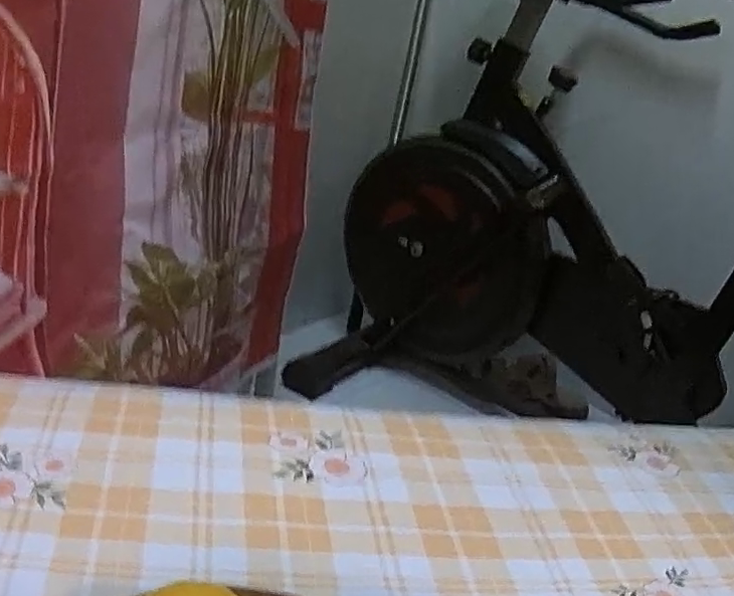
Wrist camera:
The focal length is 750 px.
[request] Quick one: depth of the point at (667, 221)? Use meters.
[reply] 1.526
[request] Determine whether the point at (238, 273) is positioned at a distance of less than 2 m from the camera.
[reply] yes
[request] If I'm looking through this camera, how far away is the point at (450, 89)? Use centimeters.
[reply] 175.8
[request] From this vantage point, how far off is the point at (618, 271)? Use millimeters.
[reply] 1167
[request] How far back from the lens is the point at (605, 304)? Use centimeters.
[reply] 135.5
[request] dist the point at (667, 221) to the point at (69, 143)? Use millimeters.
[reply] 1246
